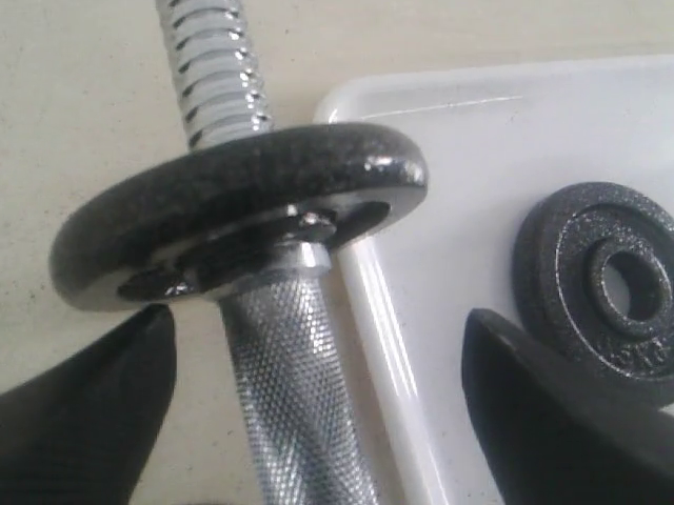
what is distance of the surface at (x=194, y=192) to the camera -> 0.090 m
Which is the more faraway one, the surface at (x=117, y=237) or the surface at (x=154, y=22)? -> The surface at (x=154, y=22)
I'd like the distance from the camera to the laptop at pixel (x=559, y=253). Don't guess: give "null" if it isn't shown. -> null
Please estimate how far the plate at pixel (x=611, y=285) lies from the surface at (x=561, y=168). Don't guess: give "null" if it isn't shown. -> 0.055 m
